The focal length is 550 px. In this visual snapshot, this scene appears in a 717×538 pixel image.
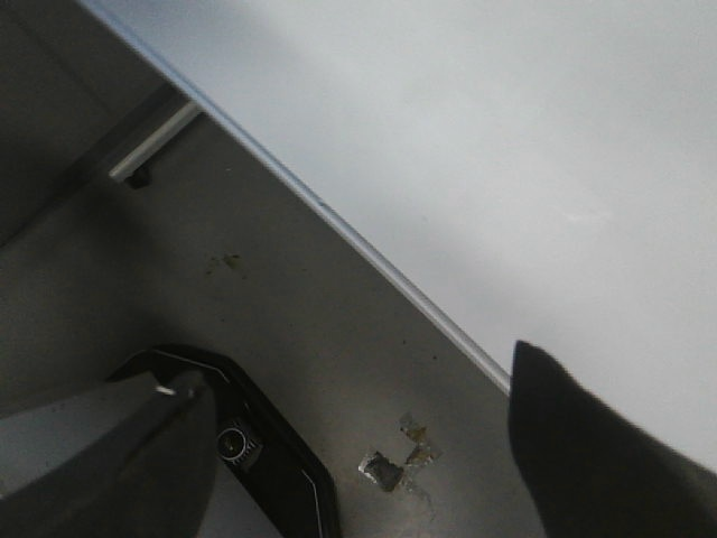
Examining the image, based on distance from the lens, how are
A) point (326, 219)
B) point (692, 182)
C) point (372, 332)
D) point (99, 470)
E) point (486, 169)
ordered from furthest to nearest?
point (372, 332)
point (326, 219)
point (486, 169)
point (692, 182)
point (99, 470)

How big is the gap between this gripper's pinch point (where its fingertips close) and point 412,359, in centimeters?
100.9

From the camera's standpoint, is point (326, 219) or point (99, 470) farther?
point (326, 219)

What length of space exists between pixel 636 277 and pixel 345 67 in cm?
23.7

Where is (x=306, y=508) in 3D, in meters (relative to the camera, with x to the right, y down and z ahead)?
(-0.081, 0.420, 0.925)

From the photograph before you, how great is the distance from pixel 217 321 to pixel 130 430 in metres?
1.109

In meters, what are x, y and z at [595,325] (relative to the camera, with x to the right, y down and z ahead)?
(0.154, 0.044, 0.356)

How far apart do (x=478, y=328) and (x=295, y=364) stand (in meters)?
0.746

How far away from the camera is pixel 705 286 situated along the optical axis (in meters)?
0.299

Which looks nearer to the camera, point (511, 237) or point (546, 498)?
point (546, 498)

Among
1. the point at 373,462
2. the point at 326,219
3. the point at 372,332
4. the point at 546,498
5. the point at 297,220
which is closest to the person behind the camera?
the point at 546,498

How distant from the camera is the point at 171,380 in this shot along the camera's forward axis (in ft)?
3.242

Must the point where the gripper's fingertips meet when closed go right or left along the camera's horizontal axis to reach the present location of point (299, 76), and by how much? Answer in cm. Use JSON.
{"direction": "left", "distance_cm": 4.6}

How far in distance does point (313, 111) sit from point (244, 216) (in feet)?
2.662

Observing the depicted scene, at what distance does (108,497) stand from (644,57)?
29.0cm

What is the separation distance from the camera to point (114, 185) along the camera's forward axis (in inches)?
49.73

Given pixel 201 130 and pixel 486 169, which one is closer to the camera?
pixel 486 169

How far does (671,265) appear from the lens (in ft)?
1.003

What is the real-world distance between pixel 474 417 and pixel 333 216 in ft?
2.345

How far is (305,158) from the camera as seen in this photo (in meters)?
0.475

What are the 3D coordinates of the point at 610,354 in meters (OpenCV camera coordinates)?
(0.165, 0.064, 0.359)

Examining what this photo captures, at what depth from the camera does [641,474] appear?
0.234ft

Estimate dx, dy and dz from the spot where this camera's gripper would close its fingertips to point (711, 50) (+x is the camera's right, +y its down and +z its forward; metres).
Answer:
(0.157, -0.124, 0.132)

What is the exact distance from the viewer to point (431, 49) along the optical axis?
0.343m

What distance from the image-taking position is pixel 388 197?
0.431m

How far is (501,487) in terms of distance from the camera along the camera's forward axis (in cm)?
102.6

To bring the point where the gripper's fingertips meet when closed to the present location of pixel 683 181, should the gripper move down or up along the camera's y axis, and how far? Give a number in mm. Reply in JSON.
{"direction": "up", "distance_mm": 70}
